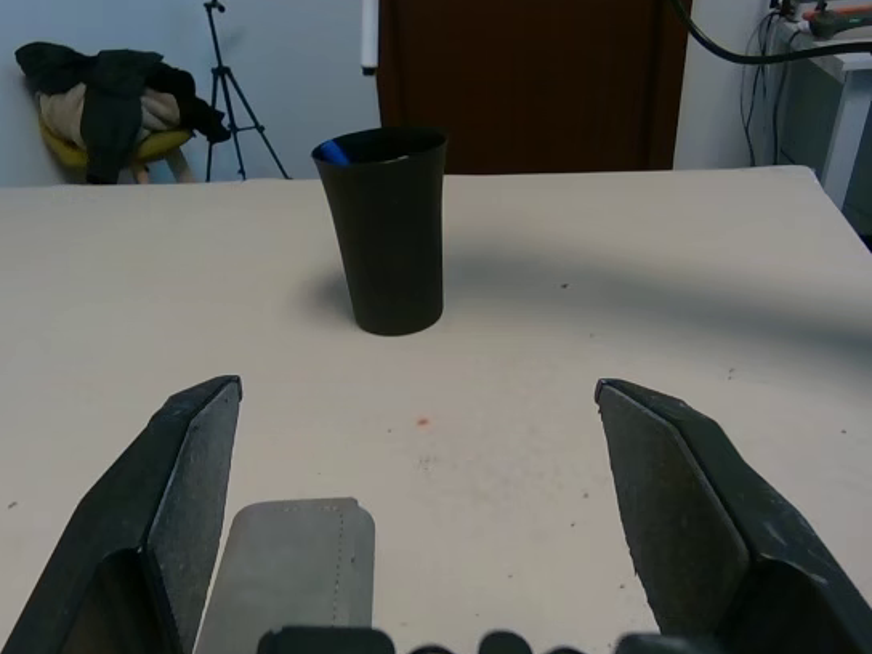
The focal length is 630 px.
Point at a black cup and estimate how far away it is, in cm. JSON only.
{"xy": [382, 175], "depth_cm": 34.4}
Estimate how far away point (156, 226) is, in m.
0.662
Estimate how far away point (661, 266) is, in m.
0.428
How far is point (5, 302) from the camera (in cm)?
54.1
